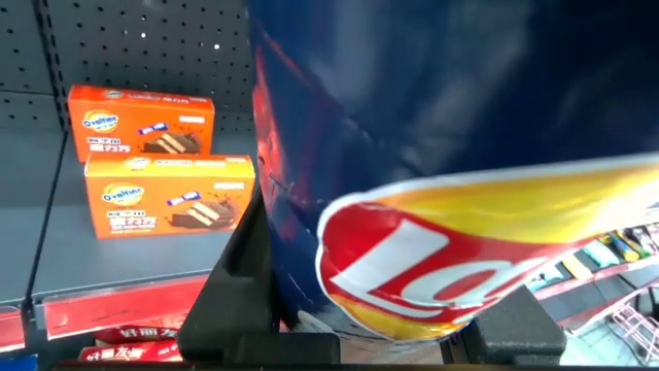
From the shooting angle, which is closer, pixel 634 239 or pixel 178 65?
pixel 178 65

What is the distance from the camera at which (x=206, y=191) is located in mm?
388

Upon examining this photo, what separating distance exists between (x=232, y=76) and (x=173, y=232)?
257 millimetres

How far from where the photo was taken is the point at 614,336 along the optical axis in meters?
1.533

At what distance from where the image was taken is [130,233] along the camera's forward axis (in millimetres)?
393

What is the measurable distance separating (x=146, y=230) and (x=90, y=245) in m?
0.058

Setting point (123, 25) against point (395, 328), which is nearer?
point (395, 328)

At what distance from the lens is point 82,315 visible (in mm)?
338

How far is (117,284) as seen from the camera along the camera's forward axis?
35.2 centimetres

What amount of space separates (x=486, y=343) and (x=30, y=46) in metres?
0.563

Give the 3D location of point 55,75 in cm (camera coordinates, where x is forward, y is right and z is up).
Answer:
(44.7, -35.9, 14.4)

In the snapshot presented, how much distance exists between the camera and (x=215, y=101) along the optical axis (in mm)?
545

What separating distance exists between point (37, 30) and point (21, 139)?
0.498 ft

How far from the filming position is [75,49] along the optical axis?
1.424ft

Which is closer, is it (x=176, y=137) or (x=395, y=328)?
(x=395, y=328)

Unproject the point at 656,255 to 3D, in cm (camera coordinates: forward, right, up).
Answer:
(131.4, 129.6, -27.6)

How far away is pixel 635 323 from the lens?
1533 millimetres
